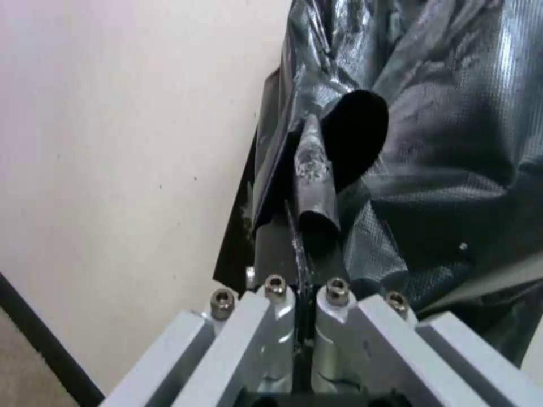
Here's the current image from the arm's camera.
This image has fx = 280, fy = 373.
the point at (212, 250) camera range: 43 centimetres
the point at (212, 250) to the point at (63, 57) dist: 42 centimetres
straight-line distance the point at (235, 110) to the point at (160, 110): 14 centimetres
depth to the point at (201, 227): 44 centimetres
the point at (235, 110) distance to camera: 40 centimetres
Distance (the point at (39, 135), the point at (39, 199)): 10 centimetres
distant one of the point at (160, 110), the point at (39, 135): The point at (39, 135)
